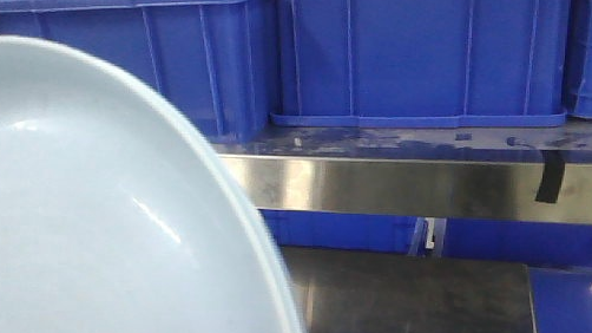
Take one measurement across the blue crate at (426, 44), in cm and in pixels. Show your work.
Physical size ≈ 32.0 cm
Endpoints: (281, 46), (564, 43)
Apparent size = √((564 − 281)² + (46 − 43)²) = 283 px
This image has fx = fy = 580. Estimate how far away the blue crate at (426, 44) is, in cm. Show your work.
Distance = focal length × physical size / apparent size = 580 × 32.0 / 283 = 65.6 cm
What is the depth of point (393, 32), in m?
0.675
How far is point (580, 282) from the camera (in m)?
1.020
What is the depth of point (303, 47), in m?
0.709
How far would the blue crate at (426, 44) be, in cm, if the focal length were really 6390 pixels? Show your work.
Distance = focal length × physical size / apparent size = 6390 × 32.0 / 283 = 722.5 cm
